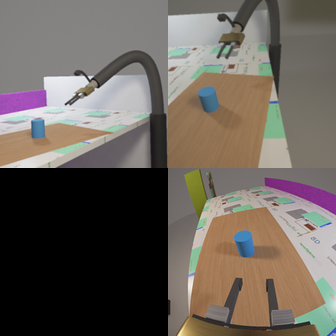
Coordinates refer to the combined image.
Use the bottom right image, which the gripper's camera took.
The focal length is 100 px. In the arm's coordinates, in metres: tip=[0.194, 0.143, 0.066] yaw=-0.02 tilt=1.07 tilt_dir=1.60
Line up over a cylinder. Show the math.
Cylinder: pixel (244, 243)
Going straight down, the gripper lands at: (260, 300)
Gap right in the image: about -0.044 m
Gap up in the image: about 0.143 m
Image right, in the arm's axes = (cos(yaw), sin(yaw)) = (cos(-0.02), sin(-0.02)) = (1.000, -0.020)
Image up, in the arm's axes = (-sin(yaw), cos(yaw)) = (0.020, 1.000)
Move = gap right * image right + gap up * image up = -0.044 * (1.000, -0.020) + 0.143 * (0.020, 1.000) = (-0.041, 0.144) m
New position = tip + move = (0.194, 0.143) + (-0.041, 0.144) = (0.153, 0.287) m
Distance to move = sqrt((-0.041)^2 + 0.144^2) = 0.150 m
Lined up before moving (within 0.02 m)? 0.150 >= 0.02, so no
